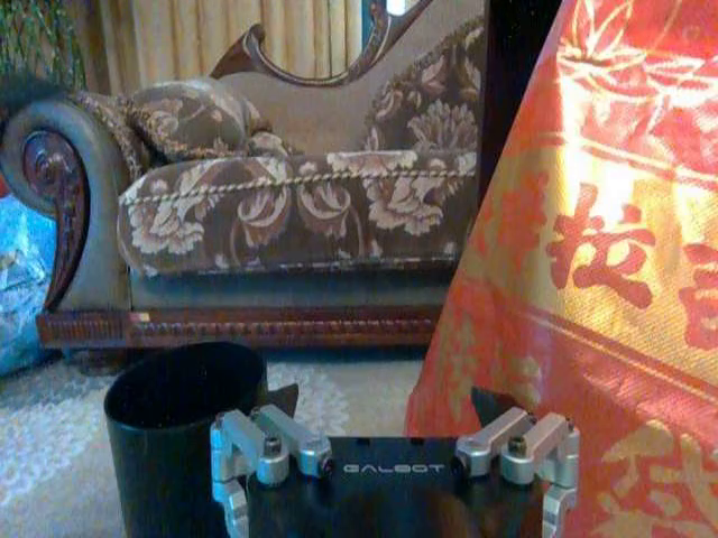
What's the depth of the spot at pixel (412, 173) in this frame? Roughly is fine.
912 millimeters.
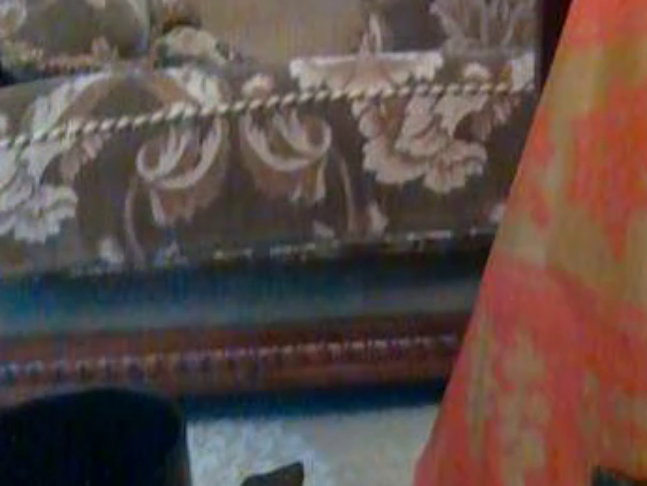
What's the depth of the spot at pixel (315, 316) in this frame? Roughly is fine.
1043 millimeters.
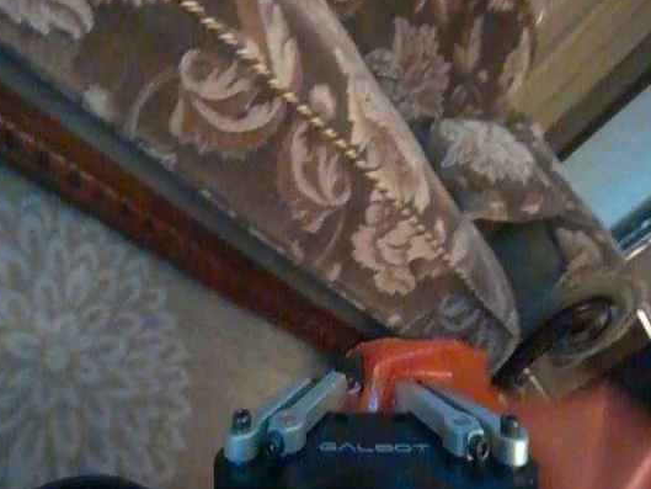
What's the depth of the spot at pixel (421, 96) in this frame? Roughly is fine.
1263 millimeters.
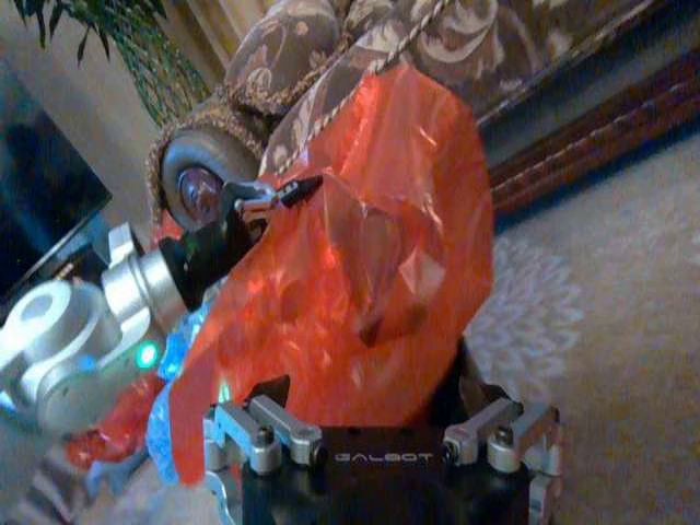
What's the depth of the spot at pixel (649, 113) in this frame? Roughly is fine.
640 millimeters.
